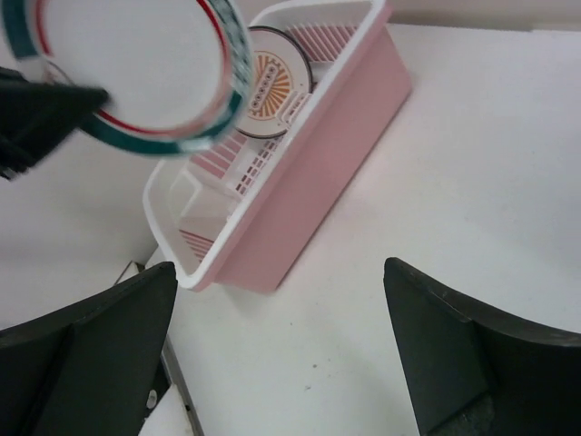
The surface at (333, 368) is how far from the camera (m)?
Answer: Approximately 0.424 meters
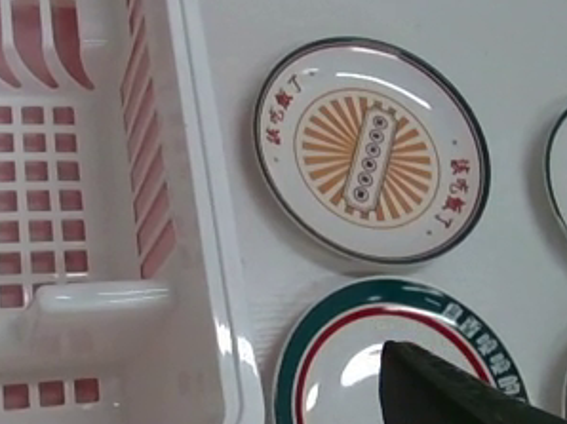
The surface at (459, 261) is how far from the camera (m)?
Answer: Approximately 0.550 meters
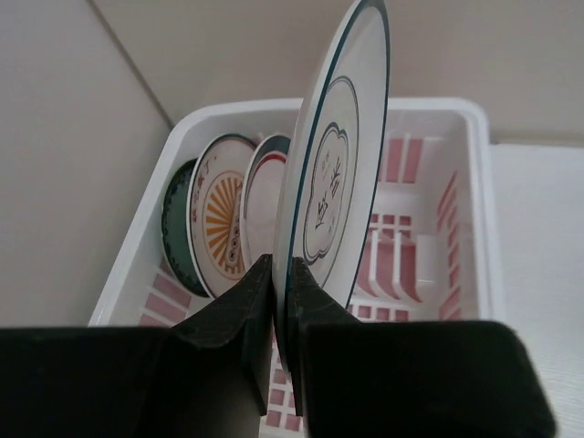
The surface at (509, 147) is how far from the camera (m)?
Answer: Approximately 0.480 meters
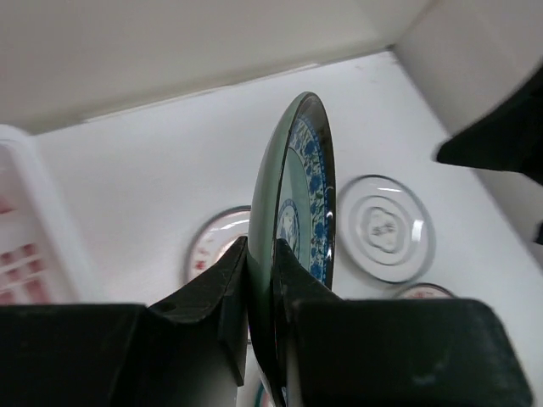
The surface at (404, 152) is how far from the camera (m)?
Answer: Approximately 0.619 meters
